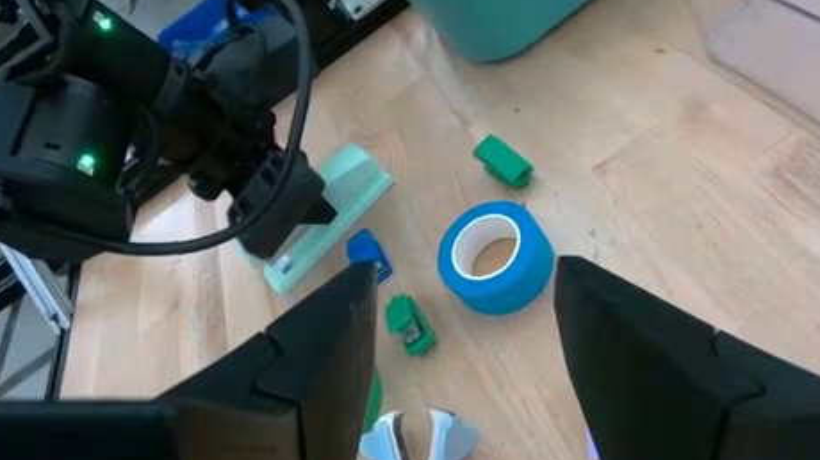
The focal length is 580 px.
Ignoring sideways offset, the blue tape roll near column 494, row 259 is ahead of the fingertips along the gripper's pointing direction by 210 millimetres.
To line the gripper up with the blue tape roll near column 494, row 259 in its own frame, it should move 39 millimetres to the right and 108 millimetres down.
